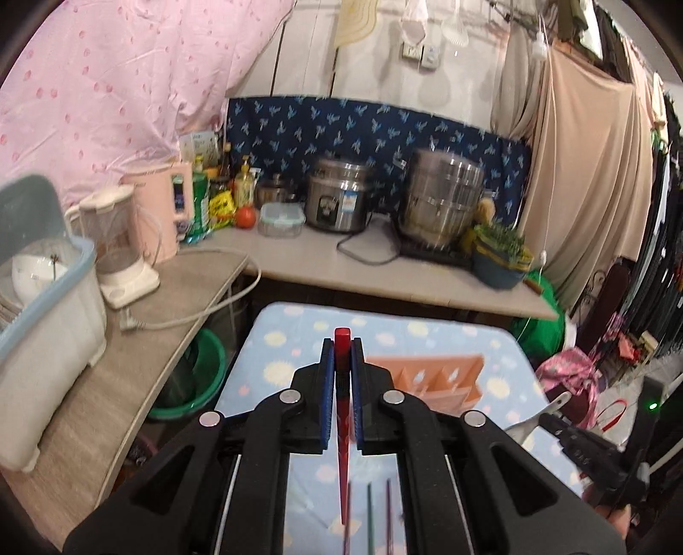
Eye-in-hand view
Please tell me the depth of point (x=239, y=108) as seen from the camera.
37.7 in
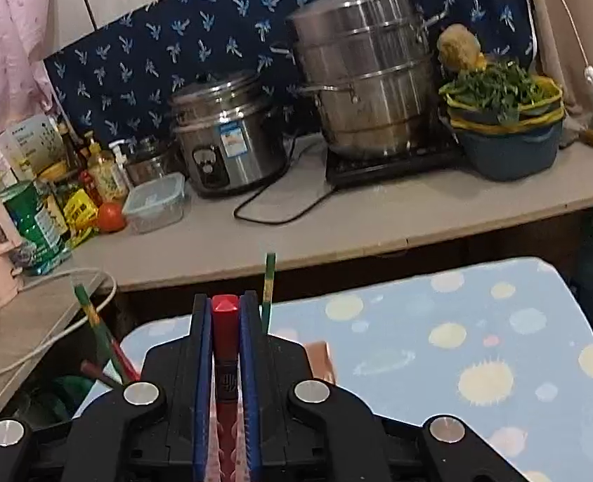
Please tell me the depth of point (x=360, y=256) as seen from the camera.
27.2 in
